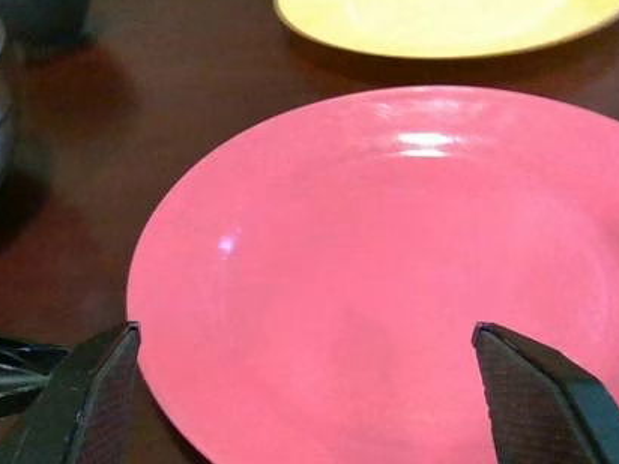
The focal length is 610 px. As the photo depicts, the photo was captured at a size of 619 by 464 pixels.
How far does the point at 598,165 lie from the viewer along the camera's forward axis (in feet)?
0.822

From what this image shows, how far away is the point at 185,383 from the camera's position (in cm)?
19.1

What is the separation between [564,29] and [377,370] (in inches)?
9.05

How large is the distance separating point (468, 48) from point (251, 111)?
0.119 metres

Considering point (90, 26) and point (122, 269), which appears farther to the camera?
point (90, 26)

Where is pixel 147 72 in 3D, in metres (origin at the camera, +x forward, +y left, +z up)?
(0.379, 0.102, 0.100)

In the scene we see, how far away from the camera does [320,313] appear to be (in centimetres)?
21.7

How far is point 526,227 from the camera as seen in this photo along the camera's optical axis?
239 mm

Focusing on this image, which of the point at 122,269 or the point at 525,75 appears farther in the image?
the point at 525,75

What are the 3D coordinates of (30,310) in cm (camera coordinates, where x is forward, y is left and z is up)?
(23.9, 11.5, -3.2)

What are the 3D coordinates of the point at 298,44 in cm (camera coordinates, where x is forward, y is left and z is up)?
(38.3, 0.8, 11.6)

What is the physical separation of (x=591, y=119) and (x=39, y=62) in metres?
0.349

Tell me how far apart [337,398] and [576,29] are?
245 millimetres

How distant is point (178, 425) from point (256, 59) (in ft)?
0.830

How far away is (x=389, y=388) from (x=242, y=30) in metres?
0.287

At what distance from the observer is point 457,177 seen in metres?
0.261

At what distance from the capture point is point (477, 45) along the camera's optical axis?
338mm

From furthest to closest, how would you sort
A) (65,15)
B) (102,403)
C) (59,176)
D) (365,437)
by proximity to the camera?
(65,15)
(59,176)
(365,437)
(102,403)

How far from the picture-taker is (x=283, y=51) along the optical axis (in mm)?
377

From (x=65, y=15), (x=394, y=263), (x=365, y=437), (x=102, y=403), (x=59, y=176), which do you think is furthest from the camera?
(x=65, y=15)

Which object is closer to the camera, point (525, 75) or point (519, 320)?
point (519, 320)

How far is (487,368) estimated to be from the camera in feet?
0.351

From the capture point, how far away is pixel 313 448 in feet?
0.577
